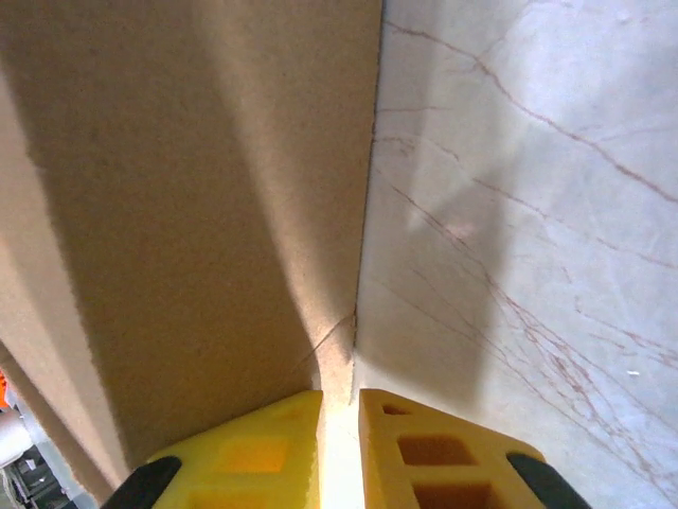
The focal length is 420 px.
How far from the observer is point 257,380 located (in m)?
0.078

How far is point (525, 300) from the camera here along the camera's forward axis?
6.6cm

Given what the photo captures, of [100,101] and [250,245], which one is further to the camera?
[250,245]

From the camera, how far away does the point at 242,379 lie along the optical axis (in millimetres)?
74

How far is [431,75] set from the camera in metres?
0.063

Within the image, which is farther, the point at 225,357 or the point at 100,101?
the point at 225,357

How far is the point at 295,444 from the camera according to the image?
0.218 feet

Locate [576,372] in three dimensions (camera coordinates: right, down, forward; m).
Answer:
(0.038, 0.018, 0.065)

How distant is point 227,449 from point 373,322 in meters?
0.038

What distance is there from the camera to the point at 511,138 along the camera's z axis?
59 millimetres

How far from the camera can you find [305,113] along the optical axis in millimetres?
61

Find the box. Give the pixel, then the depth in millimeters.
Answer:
(192, 192), 53 millimeters

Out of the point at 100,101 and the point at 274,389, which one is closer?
the point at 100,101

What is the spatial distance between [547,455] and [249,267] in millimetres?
62

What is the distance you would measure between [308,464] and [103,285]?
0.039 meters

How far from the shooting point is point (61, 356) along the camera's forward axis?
6.5 cm

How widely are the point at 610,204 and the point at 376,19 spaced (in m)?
0.043

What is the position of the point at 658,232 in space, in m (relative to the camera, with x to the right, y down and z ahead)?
(0.041, -0.003, 0.052)
